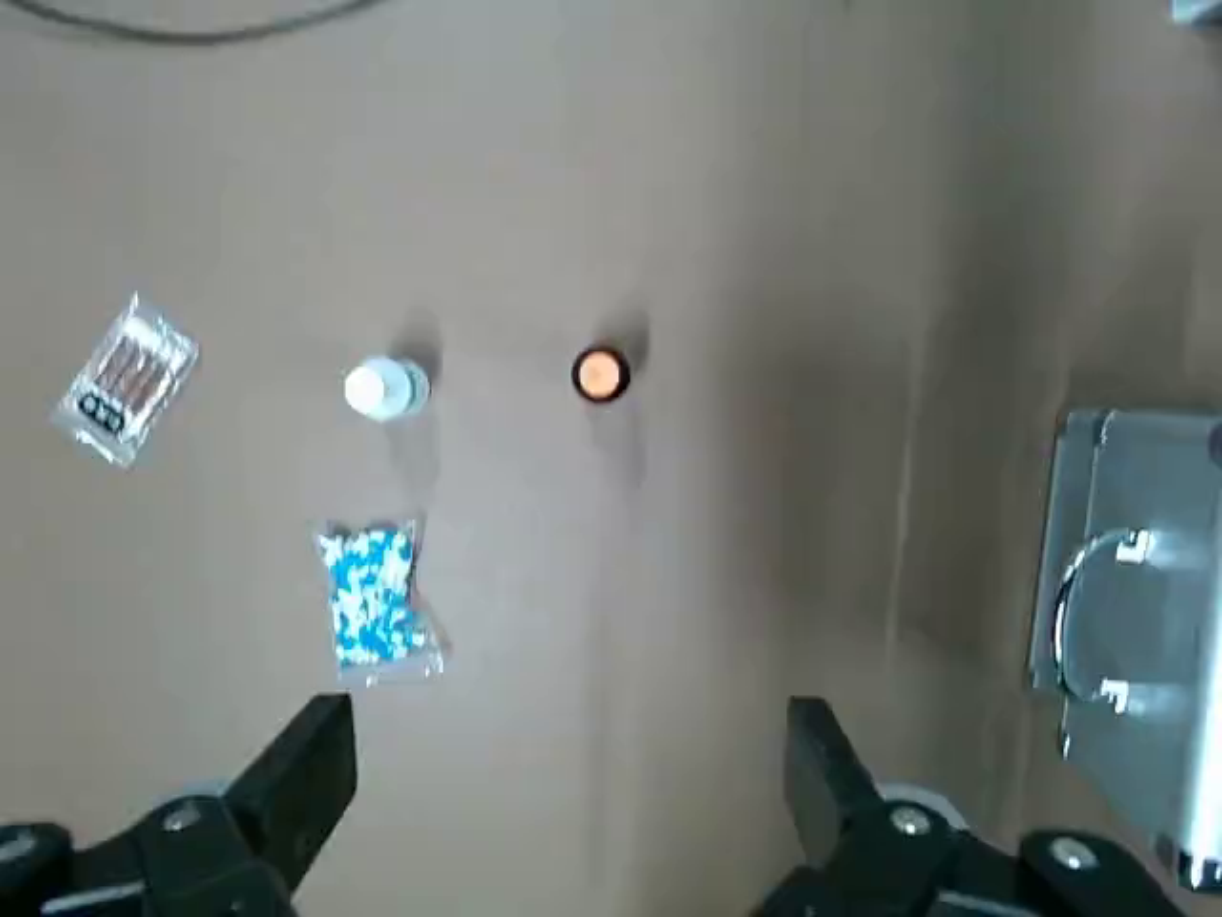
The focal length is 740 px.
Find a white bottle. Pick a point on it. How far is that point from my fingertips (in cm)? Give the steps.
Where the fingertips would meet: pixel (575, 709), depth ≈ 15.6 cm
White bottle: pixel (386, 390), depth ≈ 54.1 cm
Forward = object depth - fingertip depth = 54.1 - 15.6 = 38.5 cm
Right of the fingertips ≈ -15.8 cm
Down from the fingertips ≈ -10.8 cm
Straight-line distance = sqrt(forward^2 + right^2 + down^2) = sqrt(38.5^2 + (-15.8)^2 + (-10.8)^2) = 43.0 cm
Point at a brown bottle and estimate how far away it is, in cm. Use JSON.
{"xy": [598, 373], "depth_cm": 53.1}
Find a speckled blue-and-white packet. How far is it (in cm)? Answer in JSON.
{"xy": [375, 598], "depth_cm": 64.1}
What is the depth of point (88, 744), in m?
0.668
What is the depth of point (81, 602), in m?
0.654
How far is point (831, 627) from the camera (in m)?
0.651
